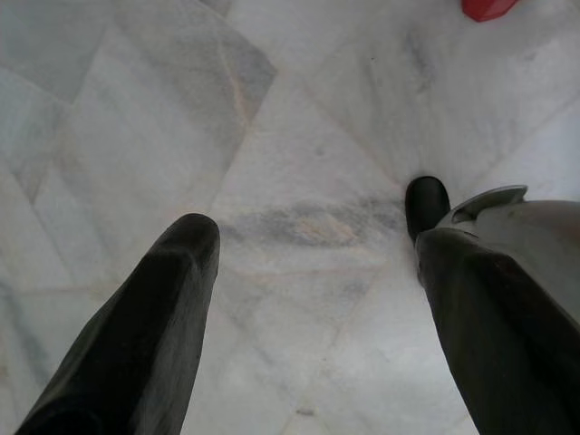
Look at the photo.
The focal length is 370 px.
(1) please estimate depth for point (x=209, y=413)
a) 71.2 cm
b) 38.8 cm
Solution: a
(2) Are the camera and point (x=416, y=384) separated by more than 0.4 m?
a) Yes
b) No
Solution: a
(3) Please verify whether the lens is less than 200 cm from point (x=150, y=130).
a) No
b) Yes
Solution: b
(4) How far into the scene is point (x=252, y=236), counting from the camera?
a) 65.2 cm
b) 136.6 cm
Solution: a
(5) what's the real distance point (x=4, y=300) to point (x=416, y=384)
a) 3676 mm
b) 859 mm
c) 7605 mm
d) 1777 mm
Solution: b
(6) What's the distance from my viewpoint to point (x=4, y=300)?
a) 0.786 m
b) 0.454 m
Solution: a
